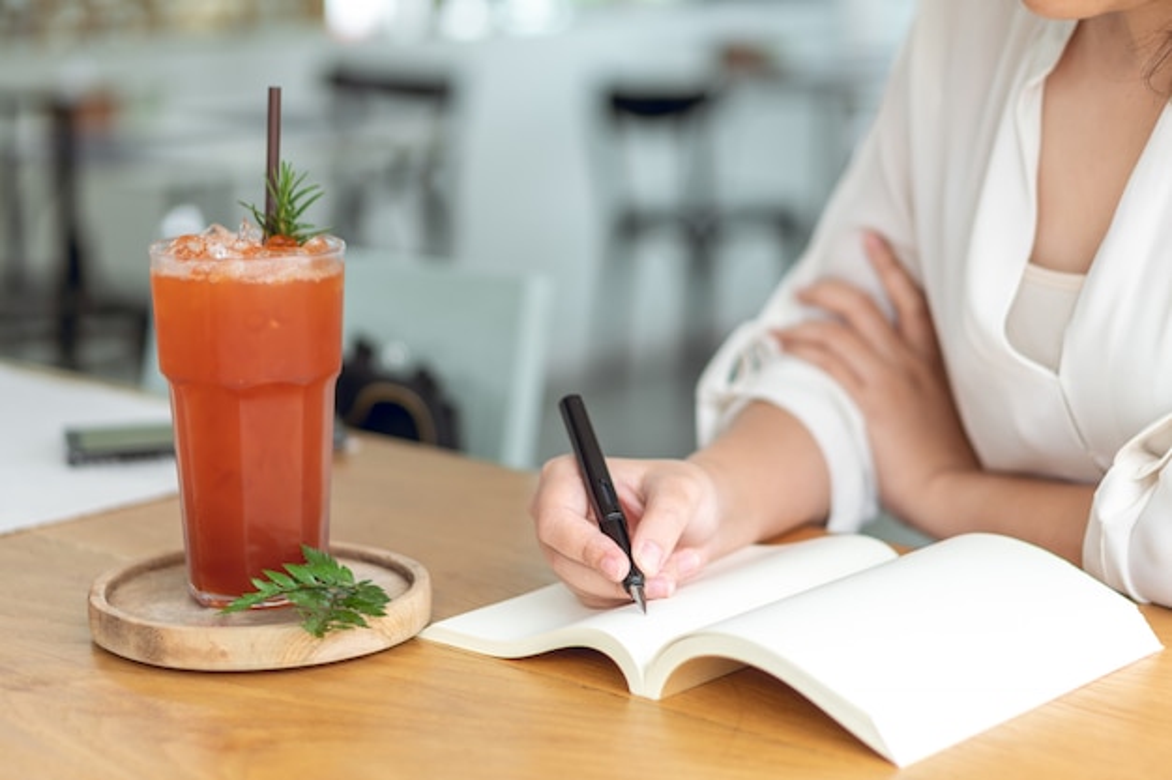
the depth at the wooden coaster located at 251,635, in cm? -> Seen from the camera, the wooden coaster located at 251,635 lies at a depth of 105 cm.
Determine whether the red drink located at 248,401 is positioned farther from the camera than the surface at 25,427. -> Nope.
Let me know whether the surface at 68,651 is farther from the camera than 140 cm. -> Nope.
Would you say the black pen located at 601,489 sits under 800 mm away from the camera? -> Nope.
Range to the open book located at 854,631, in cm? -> The distance between the lens and the open book located at 854,631 is 101 cm.
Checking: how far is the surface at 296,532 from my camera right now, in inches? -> Looking through the camera, the surface at 296,532 is about 44 in away.
